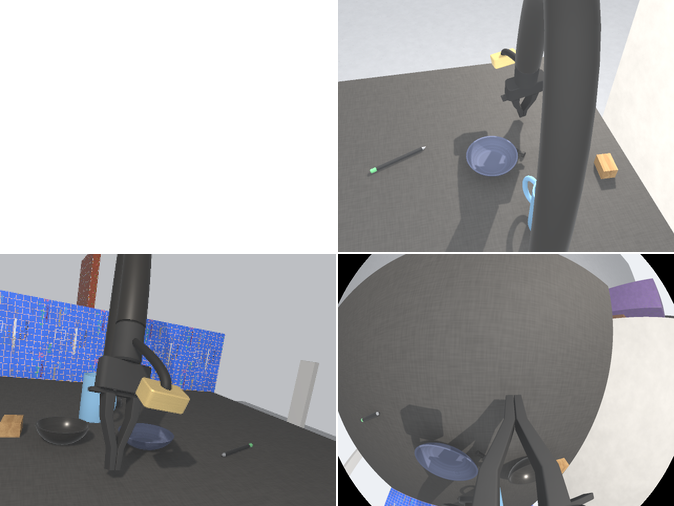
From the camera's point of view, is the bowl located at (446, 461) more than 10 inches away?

no

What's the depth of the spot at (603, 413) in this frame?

about 12.8 inches

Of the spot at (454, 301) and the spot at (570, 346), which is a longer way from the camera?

the spot at (570, 346)

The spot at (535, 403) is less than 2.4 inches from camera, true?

no

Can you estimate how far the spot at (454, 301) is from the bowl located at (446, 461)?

about 9.8 inches

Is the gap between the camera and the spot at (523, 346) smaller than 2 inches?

no

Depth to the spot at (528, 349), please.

about 5.0 inches

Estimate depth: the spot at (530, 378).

about 5.4 inches

